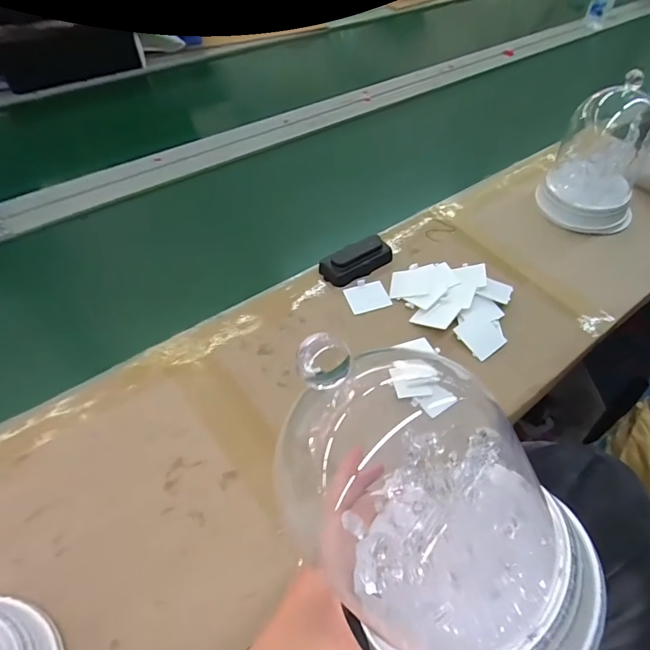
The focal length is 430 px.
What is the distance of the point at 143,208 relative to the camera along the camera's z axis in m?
0.92

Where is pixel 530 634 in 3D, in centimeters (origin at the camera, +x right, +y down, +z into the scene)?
(10.3, 15.5, 19.1)

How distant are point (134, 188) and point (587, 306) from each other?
2.598 ft

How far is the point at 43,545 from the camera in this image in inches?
16.53

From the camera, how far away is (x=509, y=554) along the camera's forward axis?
0.736 feet

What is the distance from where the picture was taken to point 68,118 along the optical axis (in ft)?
3.40

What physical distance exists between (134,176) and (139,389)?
444 mm

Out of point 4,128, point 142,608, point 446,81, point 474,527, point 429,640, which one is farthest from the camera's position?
point 446,81

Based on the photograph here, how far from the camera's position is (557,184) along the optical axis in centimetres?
70.9

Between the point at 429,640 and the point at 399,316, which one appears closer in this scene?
the point at 429,640

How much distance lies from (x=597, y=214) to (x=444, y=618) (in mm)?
673

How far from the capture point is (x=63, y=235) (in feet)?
2.79

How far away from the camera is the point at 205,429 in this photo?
486mm

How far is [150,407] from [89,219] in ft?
1.64

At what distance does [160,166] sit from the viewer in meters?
0.81

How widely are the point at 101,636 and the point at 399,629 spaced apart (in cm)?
28.7

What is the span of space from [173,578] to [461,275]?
1.607ft

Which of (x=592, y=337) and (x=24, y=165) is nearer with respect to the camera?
(x=592, y=337)

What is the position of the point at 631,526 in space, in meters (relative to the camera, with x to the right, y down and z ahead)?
(0.350, 0.230, 0.429)

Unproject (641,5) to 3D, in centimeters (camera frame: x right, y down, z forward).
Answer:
(112.0, -111.1, 146.8)

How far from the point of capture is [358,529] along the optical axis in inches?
8.30

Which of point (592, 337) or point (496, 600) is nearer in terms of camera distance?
point (496, 600)

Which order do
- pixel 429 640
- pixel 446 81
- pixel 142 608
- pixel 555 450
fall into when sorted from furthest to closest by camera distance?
pixel 446 81 → pixel 555 450 → pixel 142 608 → pixel 429 640
